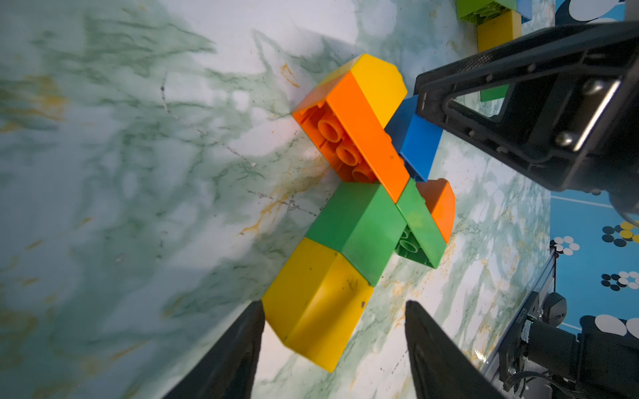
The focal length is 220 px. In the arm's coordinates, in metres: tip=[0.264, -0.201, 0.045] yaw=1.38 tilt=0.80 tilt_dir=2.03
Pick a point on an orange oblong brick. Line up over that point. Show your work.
Orange oblong brick: pixel (365, 137)
Going straight down, the gripper lands at: (327, 312)
Offset right in the image ≈ 0.023 m
Offset up in the image ≈ 0.073 m
Image right, in the arm's axes = (cos(yaw), sin(yaw)) = (cos(1.38), sin(1.38)) = (0.190, 0.982)
Image up, in the arm's axes = (-sin(yaw), cos(yaw)) = (-0.982, 0.190)
Move = offset right × image right + offset up × image up = 0.023 × (0.190, 0.982) + 0.073 × (-0.982, 0.190) = (-0.067, 0.036) m
New position = tip + move = (0.264, -0.201) + (-0.067, 0.036) = (0.197, -0.165) m
Distance to move = √((-0.067)² + 0.036²) = 0.076 m
Lined up already (within 0.02 m)? 0.076 ≥ 0.02, so no
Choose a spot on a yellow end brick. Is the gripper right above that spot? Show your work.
Yellow end brick: pixel (318, 303)
Going straight down, the gripper lands at: (327, 312)
Offset right in the image ≈ -0.004 m
Offset up in the image ≈ 0.005 m
Image right, in the arm's axes = (cos(yaw), sin(yaw)) = (cos(1.38), sin(1.38)) = (0.190, 0.982)
Image up, in the arm's axes = (-sin(yaw), cos(yaw)) = (-0.982, 0.190)
Move = offset right × image right + offset up × image up = -0.004 × (0.190, 0.982) + 0.005 × (-0.982, 0.190) = (-0.006, -0.003) m
New position = tip + move = (0.264, -0.201) + (-0.006, -0.003) = (0.258, -0.204) m
Distance to move = √((-0.006)² + (-0.003)²) = 0.007 m
Lined up (within 0.02 m)? 0.007 < 0.02, so yes
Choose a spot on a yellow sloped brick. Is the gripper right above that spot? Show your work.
Yellow sloped brick: pixel (377, 86)
Going straight down, the gripper lands at: (327, 312)
Offset right in the image ≈ 0.031 m
Offset up in the image ≈ 0.097 m
Image right, in the arm's axes = (cos(yaw), sin(yaw)) = (cos(1.38), sin(1.38)) = (0.190, 0.982)
Image up, in the arm's axes = (-sin(yaw), cos(yaw)) = (-0.982, 0.190)
Move = offset right × image right + offset up × image up = 0.031 × (0.190, 0.982) + 0.097 × (-0.982, 0.190) = (-0.089, 0.049) m
New position = tip + move = (0.264, -0.201) + (-0.089, 0.049) = (0.175, -0.152) m
Distance to move = √((-0.089)² + 0.049²) = 0.102 m
Lined up (within 0.02 m)? 0.102 ≥ 0.02, so no
